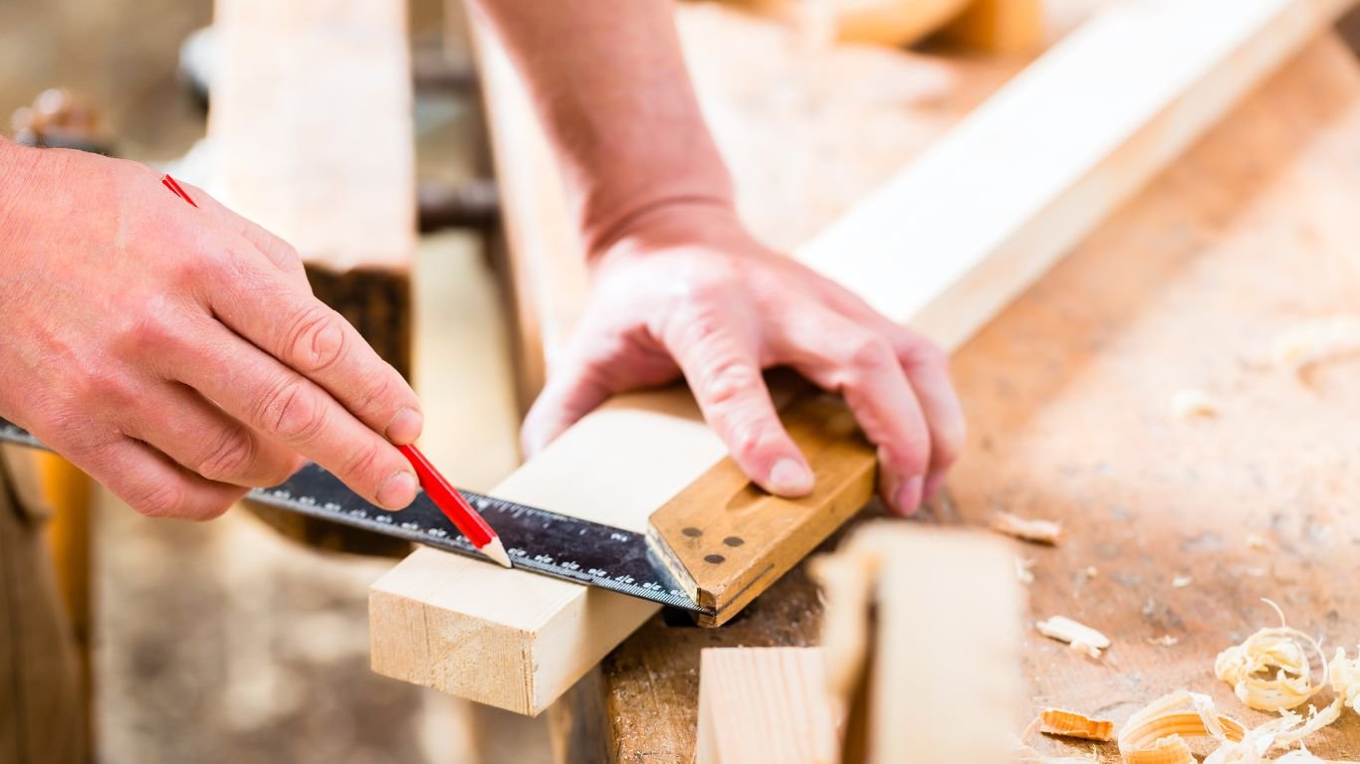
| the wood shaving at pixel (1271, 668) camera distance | 24.4 in |
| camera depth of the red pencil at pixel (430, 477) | 23.3 in |
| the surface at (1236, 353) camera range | 31.6 in |
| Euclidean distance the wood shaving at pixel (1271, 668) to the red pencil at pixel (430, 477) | 11.4 in |
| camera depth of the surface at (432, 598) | 22.7 in |
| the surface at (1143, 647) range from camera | 24.8 in |
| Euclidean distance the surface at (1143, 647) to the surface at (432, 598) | 9.6 in |
